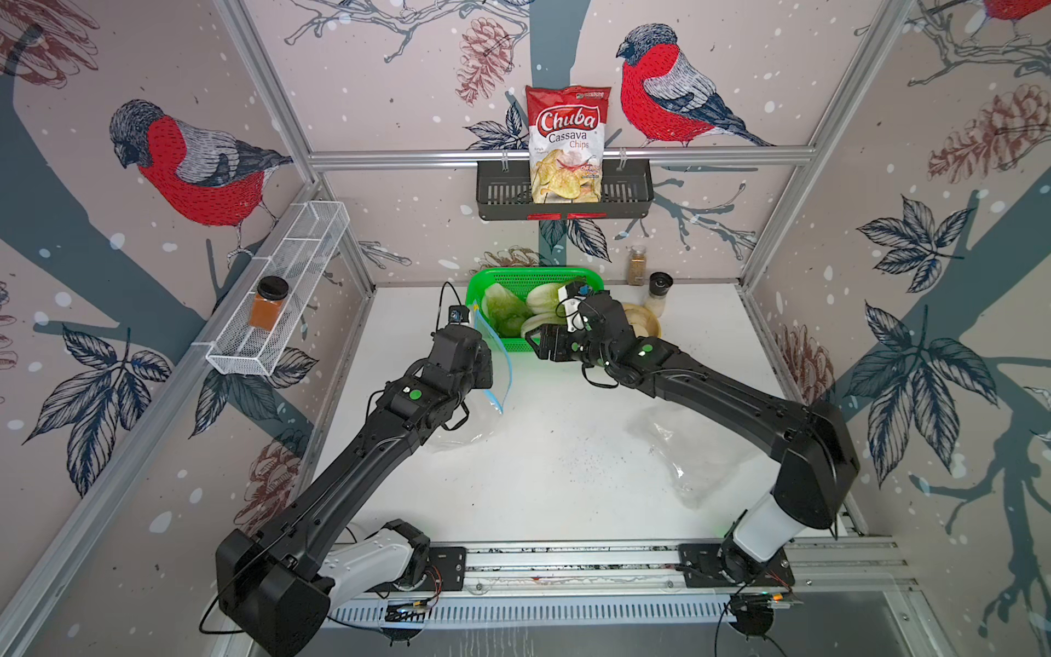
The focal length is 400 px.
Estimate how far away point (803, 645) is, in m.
0.674
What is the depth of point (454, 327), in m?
0.603
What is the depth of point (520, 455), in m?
0.889
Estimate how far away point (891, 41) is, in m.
0.759
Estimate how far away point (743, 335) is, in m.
1.120
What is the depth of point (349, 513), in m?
0.444
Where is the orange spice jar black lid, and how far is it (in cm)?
(272, 290), 67.3 cm
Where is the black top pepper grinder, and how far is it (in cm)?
(660, 282), 107.7 cm
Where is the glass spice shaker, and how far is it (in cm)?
(637, 257), 120.4 cm
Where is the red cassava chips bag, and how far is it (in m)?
(566, 122), 0.864 m
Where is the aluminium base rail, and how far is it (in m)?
(582, 584), 0.736 m
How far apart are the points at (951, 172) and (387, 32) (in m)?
1.033
